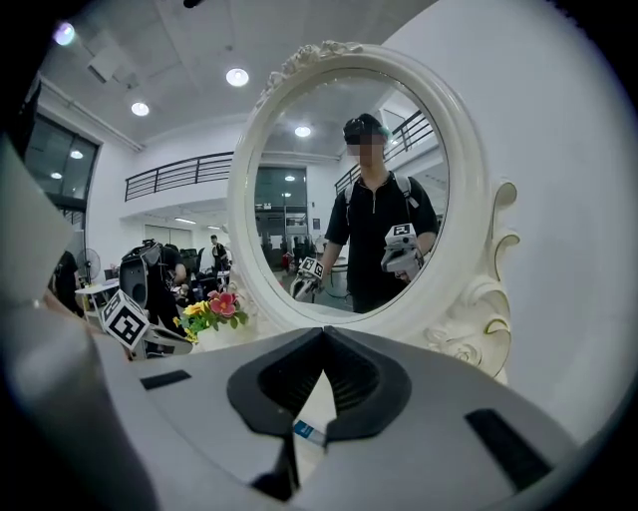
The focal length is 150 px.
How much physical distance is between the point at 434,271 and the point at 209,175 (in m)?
4.30

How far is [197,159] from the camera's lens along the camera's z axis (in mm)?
2668

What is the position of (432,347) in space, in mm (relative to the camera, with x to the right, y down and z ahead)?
(157, 136, 169)

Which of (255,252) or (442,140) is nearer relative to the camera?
(442,140)

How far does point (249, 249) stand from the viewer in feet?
1.24

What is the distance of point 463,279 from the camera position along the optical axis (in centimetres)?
14.4

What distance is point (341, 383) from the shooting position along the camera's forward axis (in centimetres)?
7.9

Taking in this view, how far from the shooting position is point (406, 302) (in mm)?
192

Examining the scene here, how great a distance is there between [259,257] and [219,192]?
3.62m

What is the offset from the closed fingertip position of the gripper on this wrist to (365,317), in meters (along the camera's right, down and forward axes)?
(0.079, 0.056, 0.134)

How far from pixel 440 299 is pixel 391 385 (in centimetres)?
17.4

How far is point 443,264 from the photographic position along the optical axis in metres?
0.16

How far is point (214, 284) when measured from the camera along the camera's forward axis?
194.1 centimetres

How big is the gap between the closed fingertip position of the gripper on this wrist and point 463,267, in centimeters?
18.5

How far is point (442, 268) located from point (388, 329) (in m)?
0.12

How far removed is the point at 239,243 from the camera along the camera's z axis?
0.36 metres

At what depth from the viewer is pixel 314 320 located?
29.7 cm

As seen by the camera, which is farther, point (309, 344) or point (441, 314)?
point (441, 314)

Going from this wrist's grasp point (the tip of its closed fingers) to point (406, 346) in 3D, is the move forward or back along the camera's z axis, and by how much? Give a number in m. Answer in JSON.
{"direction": "back", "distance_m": 0.036}

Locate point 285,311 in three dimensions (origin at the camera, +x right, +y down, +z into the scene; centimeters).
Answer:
(-8.3, 12.7, 31.4)

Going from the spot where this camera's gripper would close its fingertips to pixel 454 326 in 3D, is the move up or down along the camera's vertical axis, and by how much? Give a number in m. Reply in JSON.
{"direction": "down", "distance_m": 0.045}

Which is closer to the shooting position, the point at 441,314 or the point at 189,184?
the point at 441,314

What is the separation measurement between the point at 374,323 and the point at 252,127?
21.34 inches

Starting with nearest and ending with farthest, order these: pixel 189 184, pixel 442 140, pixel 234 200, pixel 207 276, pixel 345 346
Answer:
pixel 345 346
pixel 442 140
pixel 234 200
pixel 207 276
pixel 189 184

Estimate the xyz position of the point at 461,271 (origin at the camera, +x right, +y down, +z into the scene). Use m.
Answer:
(0.169, 0.022, 0.146)

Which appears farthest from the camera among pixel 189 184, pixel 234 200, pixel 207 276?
pixel 189 184

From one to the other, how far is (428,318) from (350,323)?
0.13 metres
